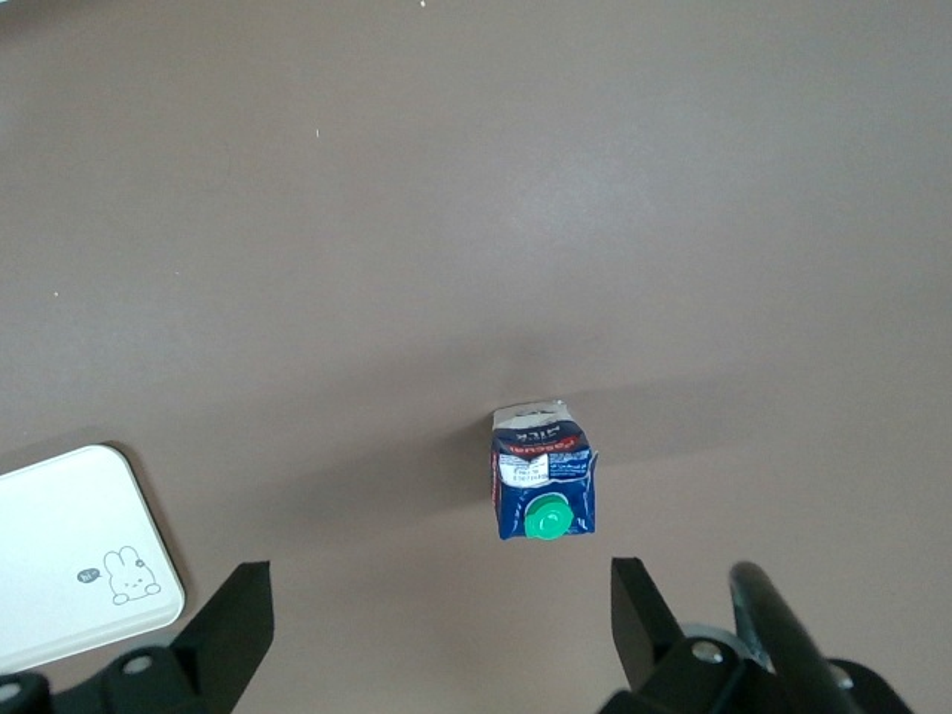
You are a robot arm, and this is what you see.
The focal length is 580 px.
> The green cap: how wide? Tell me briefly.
About 3.4 cm, judging by the image.
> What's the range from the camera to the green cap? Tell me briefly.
39.9 cm.
